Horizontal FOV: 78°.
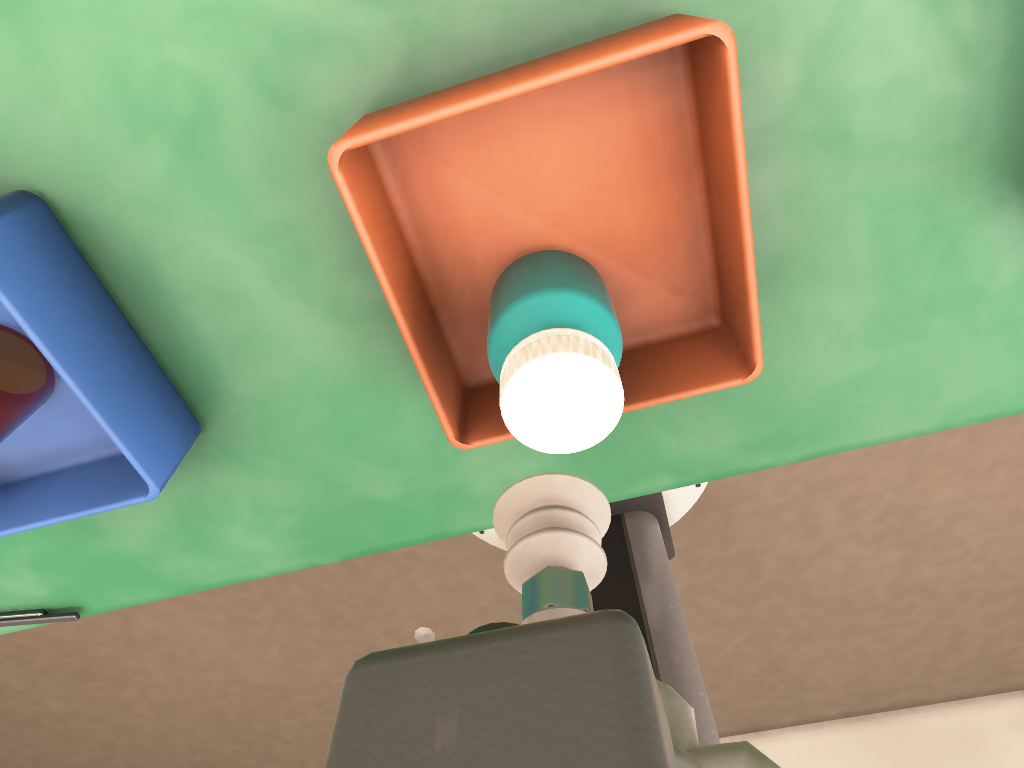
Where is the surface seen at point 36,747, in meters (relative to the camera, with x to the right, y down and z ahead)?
(-1.386, 1.059, 1.826)

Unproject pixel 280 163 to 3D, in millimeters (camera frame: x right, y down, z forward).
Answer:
(-70, -67, 191)

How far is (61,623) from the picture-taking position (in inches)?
59.96

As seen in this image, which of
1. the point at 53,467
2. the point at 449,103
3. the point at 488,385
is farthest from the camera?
the point at 53,467

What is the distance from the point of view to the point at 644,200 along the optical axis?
0.194 metres

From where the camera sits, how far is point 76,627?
153.2 centimetres

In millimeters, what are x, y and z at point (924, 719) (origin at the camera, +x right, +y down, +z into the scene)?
(1135, 923, 1724)

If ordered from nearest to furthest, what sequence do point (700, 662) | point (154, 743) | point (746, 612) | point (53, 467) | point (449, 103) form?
point (449, 103) < point (53, 467) < point (746, 612) < point (700, 662) < point (154, 743)

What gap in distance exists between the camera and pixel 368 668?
0.212ft

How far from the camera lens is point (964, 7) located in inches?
6.71

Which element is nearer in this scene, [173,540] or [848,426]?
[848,426]

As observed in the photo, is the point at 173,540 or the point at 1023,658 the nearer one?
the point at 173,540

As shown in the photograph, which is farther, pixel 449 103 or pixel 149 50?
pixel 149 50

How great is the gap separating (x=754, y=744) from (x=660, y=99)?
6.778 ft

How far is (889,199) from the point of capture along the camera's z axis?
0.198m

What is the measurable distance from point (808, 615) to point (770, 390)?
5.073 ft

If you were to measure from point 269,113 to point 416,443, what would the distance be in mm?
127

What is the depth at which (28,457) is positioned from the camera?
0.246 m

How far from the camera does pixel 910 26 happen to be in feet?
0.566

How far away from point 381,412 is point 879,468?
1.323 meters

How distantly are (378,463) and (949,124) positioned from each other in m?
0.225

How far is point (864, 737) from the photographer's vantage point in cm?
172.9

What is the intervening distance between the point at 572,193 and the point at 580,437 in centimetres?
7.8
